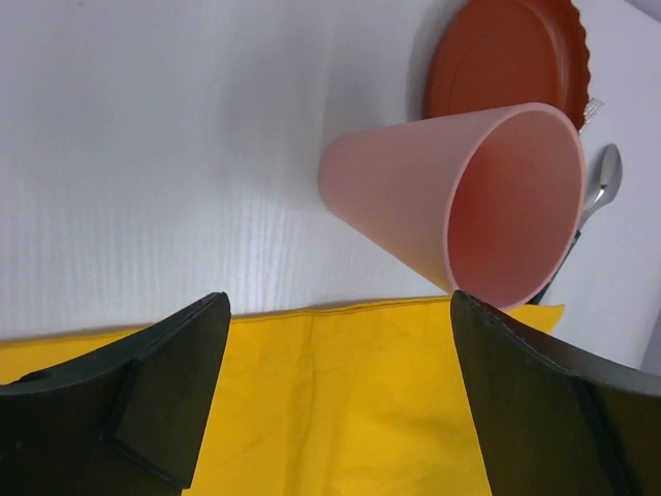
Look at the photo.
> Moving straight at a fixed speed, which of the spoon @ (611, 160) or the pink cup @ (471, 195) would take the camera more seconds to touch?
the spoon
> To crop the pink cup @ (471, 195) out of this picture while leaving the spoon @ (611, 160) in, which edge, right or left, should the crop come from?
left
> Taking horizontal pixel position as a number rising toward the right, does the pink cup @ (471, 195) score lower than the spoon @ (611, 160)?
yes
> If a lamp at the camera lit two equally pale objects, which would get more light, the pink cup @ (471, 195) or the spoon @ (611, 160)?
the pink cup
